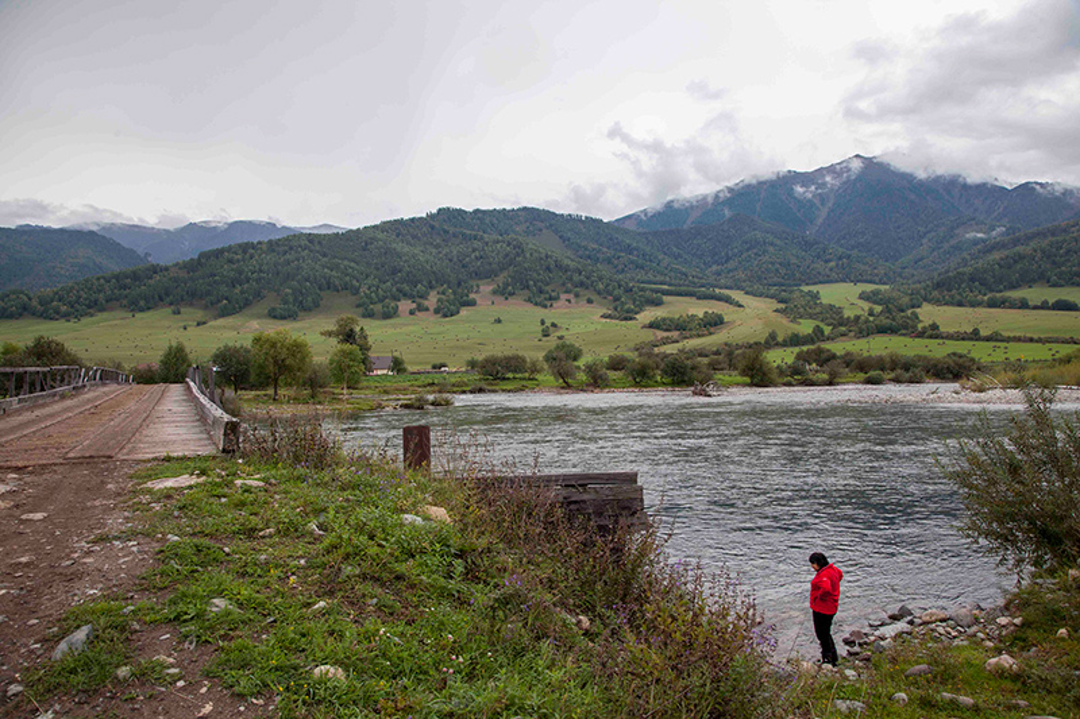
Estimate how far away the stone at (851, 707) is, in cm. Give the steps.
Edge pixels: (834, 706), (865, 708)
Real size ≈ 36.1 cm
Size in the image = √((865 − 834)² + (708 − 706)²) = 31 px
Focal length ≈ 580 px
Depth = focal length × real size / size in the image = 580 × 36.1 / 31 = 675.4 cm
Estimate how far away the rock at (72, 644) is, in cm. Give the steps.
Edge pixels: (51, 658), (92, 630)
Real size ≈ 34.0 cm
Size in the image = √((92 − 51)² + (658 − 630)²) = 50 px
Depth = focal length × real size / size in the image = 580 × 34.0 / 50 = 394.4 cm
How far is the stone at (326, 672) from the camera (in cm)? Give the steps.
Edge pixels: (312, 671), (344, 673)
Real size ≈ 22.4 cm
Size in the image = √((344 − 312)² + (673 − 671)²) = 32 px
Depth = focal length × real size / size in the image = 580 × 22.4 / 32 = 406.0 cm
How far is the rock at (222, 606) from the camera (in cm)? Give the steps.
Edge pixels: (208, 607), (235, 606)
Real size ≈ 21.4 cm
Size in the image = √((235 − 208)² + (607 − 606)²) = 27 px
Depth = focal length × real size / size in the image = 580 × 21.4 / 27 = 459.7 cm
